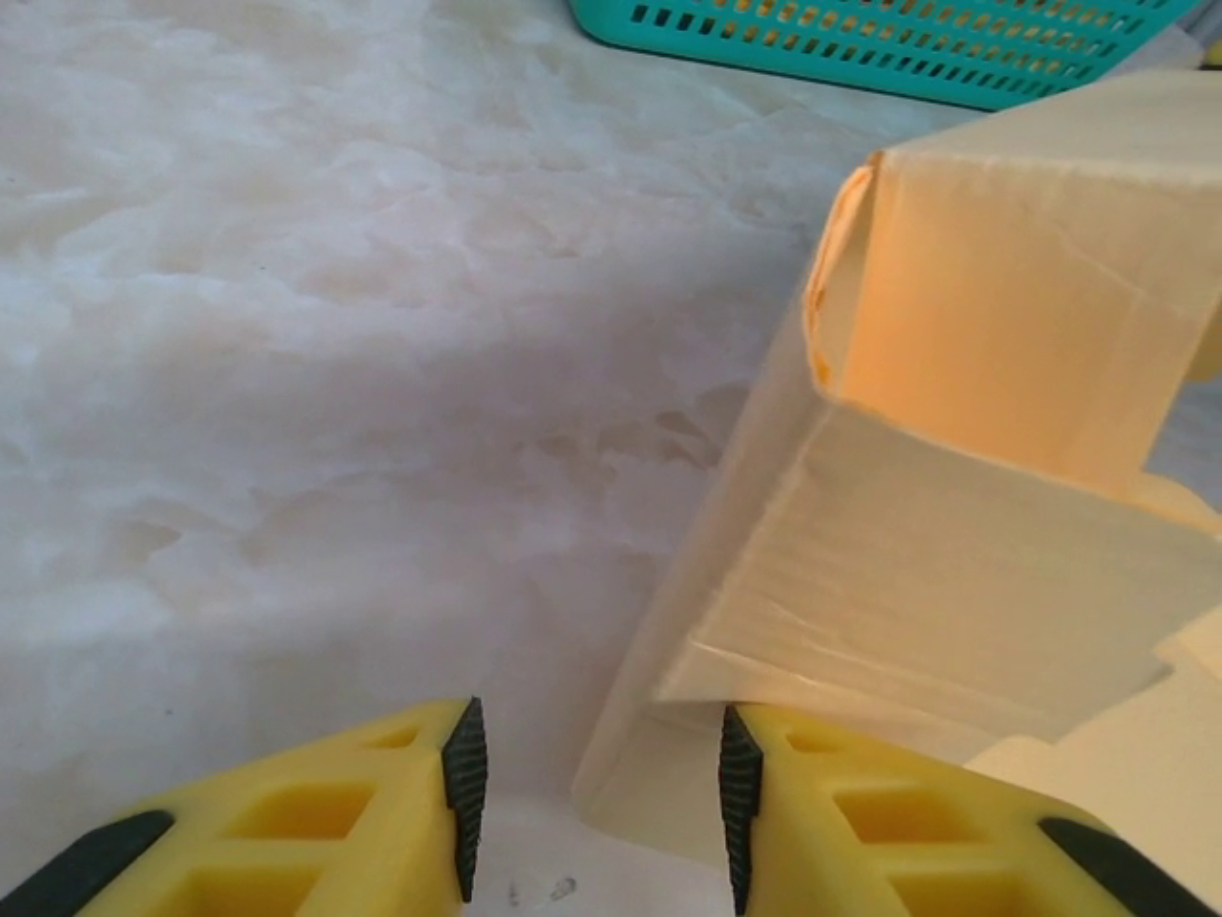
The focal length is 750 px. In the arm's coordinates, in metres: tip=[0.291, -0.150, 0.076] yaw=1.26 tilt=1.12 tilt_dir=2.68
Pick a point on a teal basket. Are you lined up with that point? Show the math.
Teal basket: pixel (990, 56)
Going straight down, the gripper lands at: (501, 836)
Gap right in the picture ≈ 0.199 m
Gap up in the picture ≈ 0.346 m
Picture right, in the arm's axes = (cos(yaw), sin(yaw)) = (cos(1.26), sin(1.26)) = (0.306, 0.952)
Picture up, in the arm's axes = (-sin(yaw), cos(yaw)) = (-0.952, 0.306)
Move = gap right × picture right + gap up × picture up = 0.199 × (0.306, 0.952) + 0.346 × (-0.952, 0.306) = (-0.268, 0.295) m
Target = tip + move = (0.291, -0.150) + (-0.268, 0.295) = (0.023, 0.145) m
Length of the move = √((-0.268)² + 0.295²) = 0.399 m
Lined up (within 0.02 m)? 0.399 ≥ 0.02, so no
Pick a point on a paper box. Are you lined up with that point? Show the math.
Paper box: pixel (936, 558)
Going straight down, the gripper lands at: (501, 836)
Gap right in the picture ≈ 0.022 m
Gap up in the picture ≈ 0.008 m
Picture right, in the arm's axes = (cos(yaw), sin(yaw)) = (cos(1.26), sin(1.26)) = (0.306, 0.952)
Picture up, in the arm's axes = (-sin(yaw), cos(yaw)) = (-0.952, 0.306)
Move = gap right × picture right + gap up × picture up = 0.022 × (0.306, 0.952) + 0.008 × (-0.952, 0.306) = (-0.001, 0.023) m
Target = tip + move = (0.291, -0.150) + (-0.001, 0.023) = (0.290, -0.127) m
Length of the move = √((-0.001)² + 0.023²) = 0.023 m
Lined up (within 0.02 m)? 0.023 ≥ 0.02, so no
